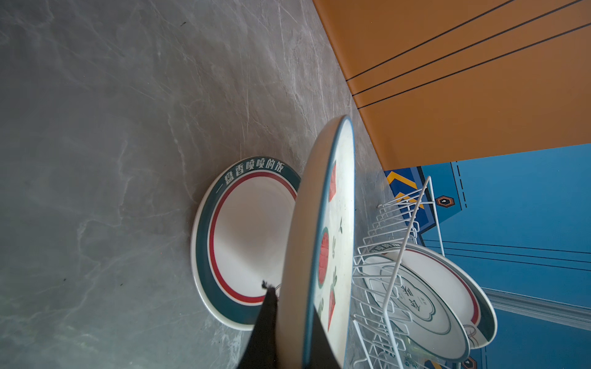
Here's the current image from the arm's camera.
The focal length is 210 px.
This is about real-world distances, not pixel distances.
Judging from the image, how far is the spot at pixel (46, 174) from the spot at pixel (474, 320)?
It comes to 51.8 centimetres.
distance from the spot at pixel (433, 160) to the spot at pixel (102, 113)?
Estimated: 63.7 centimetres.
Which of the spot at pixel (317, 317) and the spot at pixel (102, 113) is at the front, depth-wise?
the spot at pixel (317, 317)
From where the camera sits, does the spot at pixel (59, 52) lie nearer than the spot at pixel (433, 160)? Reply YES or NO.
YES
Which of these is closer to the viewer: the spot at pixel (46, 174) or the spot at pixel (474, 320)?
That would be the spot at pixel (46, 174).
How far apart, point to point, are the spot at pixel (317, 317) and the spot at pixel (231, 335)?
Roughly 19.9 centimetres in a straight line.
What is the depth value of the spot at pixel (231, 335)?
Around 22.2 centimetres.
